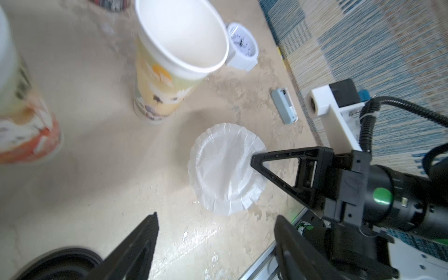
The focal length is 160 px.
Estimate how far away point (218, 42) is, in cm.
16.0
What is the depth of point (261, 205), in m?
0.339
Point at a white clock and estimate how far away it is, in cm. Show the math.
Position in the image: (243, 50)
Endpoints: (242, 69), (243, 26)
Size in the image = √((243 − 242)² + (69 − 26)²) = 43 px
Real size ≈ 11.8 cm
Distance from the camera = focal length × real size / size in the image = 160 × 11.8 / 43 = 43.9 cm
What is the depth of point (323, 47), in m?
0.520
